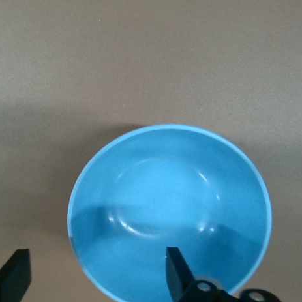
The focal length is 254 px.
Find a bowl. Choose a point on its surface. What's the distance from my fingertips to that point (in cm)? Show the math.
Where the fingertips would meet: at (98, 255), depth ~ 16.4 cm
Bowl: at (178, 202), depth ~ 21.1 cm
Forward = object depth - fingertip depth = 21.1 - 16.4 = 4.7 cm
Right of the fingertips ~ 6.3 cm
Down from the fingertips ~ -2.6 cm
Total distance = sqrt(forward**2 + right**2 + down**2) = sqrt(4.7**2 + 6.3**2 + (-2.6)**2) = 8.3 cm
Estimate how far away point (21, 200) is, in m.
0.230
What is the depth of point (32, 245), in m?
0.237
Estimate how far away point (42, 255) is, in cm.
23.8
